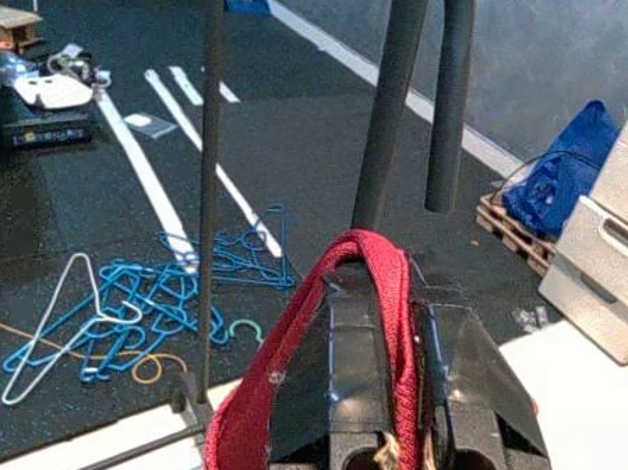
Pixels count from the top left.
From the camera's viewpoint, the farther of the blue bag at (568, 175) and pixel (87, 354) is the blue bag at (568, 175).
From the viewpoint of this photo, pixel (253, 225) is 1.41m away.
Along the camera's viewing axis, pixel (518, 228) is 1.52m out.
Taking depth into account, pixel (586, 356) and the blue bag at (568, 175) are 0.50m apart.
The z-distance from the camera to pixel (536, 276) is 1.47m.
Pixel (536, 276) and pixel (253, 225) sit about 0.76m from each other.
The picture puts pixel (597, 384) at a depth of 1.24m.
